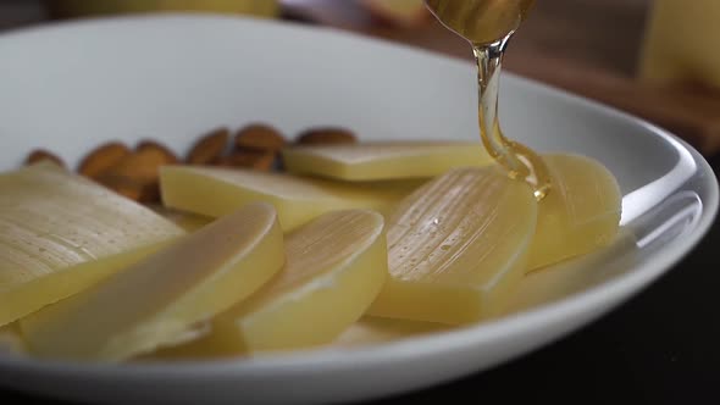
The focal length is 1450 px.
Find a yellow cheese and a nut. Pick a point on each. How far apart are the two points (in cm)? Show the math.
Yellow cheese: pixel (162, 292), depth ~ 32.0 cm
Nut: pixel (137, 175), depth ~ 46.4 cm
Offset across the image ~ 4.0 cm
Depth offset = 46.4 - 32.0 = 14.4 cm
Distance = sqrt(offset across the image**2 + depth offset**2) = sqrt(4.0**2 + 14.4**2) = 14.9 cm
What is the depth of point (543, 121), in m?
0.46
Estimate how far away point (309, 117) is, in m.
0.50
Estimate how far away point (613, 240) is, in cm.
37.0
